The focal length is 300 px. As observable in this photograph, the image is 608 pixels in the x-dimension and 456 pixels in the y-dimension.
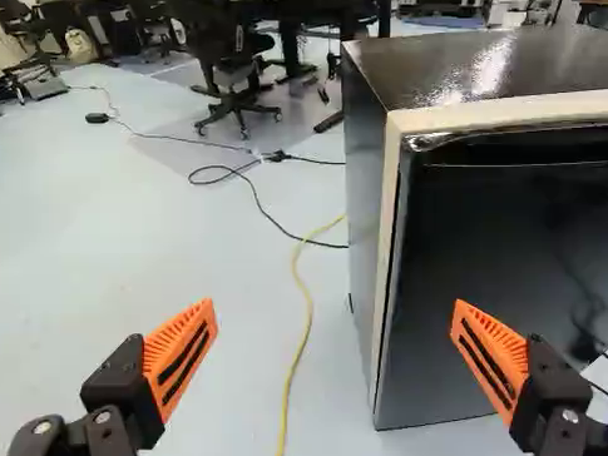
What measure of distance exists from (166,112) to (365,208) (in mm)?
2850

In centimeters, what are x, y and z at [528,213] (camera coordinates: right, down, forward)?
(22.4, -1.4, 27.6)

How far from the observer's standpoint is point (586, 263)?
328 millimetres

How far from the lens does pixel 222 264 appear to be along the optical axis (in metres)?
1.268

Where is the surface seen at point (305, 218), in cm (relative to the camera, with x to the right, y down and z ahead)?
(1.2, -4.0, 143.9)

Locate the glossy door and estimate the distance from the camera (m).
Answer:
(510,258), 0.316 m

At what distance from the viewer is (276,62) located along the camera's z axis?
3558mm

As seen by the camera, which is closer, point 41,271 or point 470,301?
point 470,301

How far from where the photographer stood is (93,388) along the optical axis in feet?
0.369

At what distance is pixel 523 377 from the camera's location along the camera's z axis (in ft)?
0.345

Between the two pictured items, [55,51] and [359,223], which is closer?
[359,223]

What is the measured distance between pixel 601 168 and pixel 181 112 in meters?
3.016

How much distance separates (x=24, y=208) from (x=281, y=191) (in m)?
1.468

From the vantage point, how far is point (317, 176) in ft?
5.677

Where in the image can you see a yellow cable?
(286, 409)

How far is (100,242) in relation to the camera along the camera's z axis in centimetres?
149.2

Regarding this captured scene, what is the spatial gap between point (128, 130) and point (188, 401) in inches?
93.18

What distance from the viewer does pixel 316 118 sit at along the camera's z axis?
2.395 m

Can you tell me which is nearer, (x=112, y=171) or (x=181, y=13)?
(x=181, y=13)

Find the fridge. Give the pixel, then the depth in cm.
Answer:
(549, 54), 39.0 cm
